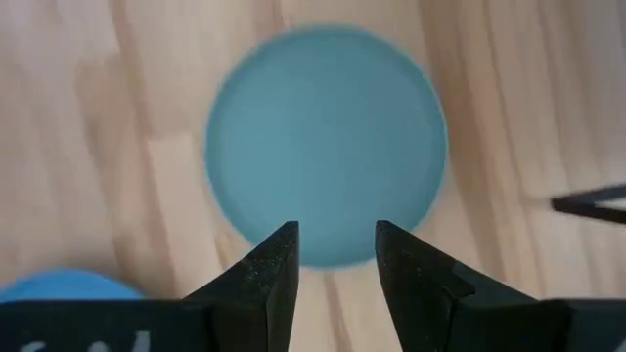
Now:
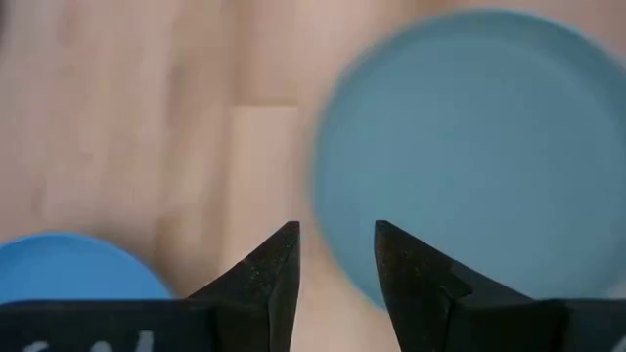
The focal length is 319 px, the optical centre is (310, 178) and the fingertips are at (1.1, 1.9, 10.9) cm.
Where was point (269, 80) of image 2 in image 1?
[166, 116]
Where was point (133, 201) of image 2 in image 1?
[89, 232]
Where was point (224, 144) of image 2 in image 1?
[146, 173]
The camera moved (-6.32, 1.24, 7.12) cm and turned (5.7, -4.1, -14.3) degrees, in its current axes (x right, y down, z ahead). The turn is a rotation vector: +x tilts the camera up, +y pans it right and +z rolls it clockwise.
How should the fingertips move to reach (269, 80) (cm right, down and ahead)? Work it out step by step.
Match in image 1: (166, 116)
Lens distortion: small
Without the rotation = (166, 116) rotated by (-5.7, 4.1, 14.3) degrees = (210, 120)
Parallax in x = 210 - 269 = -59 px
Pixels from centre = 210 - 310 = -100 px
Depth = (focal length * move right - pixels from centre * move ahead) / parallax = (319 * (-6.32) - (-100) * 7.12) / (-59) = (-2016.08 - (-712)) / (-59) = -1304.08 / (-59) = 22.1 cm
Right of the camera = (x - centre x) * depth / focal length = (269 - 310) * 22.1 / 319 = -2.8 cm
Down from the camera = (y - centre y) * depth / focal length = (80 - 178) * 22.1 / 319 = -6.8 cm
From the fingertips = (right, down, depth) - fingertips = (-2.8, -6.8, 22.1) - (1.1, 1.9, 10.9) = (-3.9, -8.7, 11.2) cm
Between the fingers? no
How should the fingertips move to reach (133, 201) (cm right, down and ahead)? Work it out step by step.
Match in image 1: (89, 232)
Lens distortion: small, but the shift is too small to rely on once the turn is undone
Depth: about 22.0 cm
Right of the camera = (x - centre x) * depth / focal length = (133 - 310) * 22.0 / 319 = -12.2 cm
Down from the camera = (y - centre y) * depth / focal length = (201 - 178) * 22.0 / 319 = 1.6 cm
From the fingertips = (right, down, depth) - fingertips = (-12.2, 1.6, 22.0) - (1.1, 1.9, 10.9) = (-13.3, -0.3, 11.1) cm
Between the fingers? no
